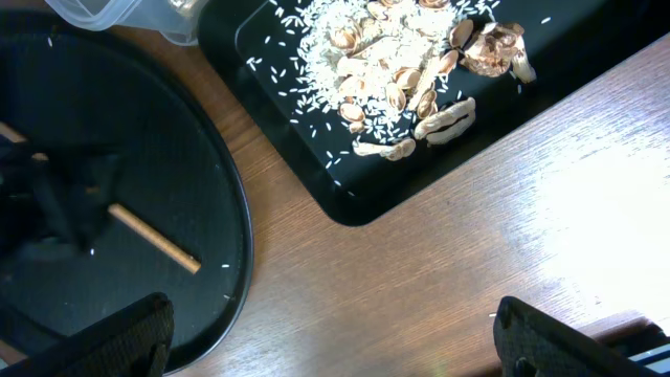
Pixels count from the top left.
In the image from the wrist camera, what shift lines the gripper up on the black tray at pixel (599, 30), in cm? 18.2 to the right, 7.3 up
